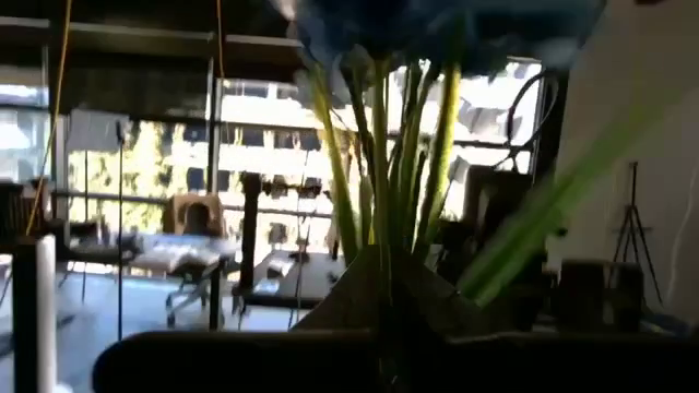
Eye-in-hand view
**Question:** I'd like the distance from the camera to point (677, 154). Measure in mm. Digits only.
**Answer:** 2675

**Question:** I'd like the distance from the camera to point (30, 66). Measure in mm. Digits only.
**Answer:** 2718

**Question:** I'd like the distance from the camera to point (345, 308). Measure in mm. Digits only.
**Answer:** 66

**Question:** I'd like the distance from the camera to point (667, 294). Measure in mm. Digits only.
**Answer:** 2764

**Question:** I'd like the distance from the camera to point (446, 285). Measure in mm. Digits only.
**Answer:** 75

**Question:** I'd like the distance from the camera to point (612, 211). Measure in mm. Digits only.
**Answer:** 2955

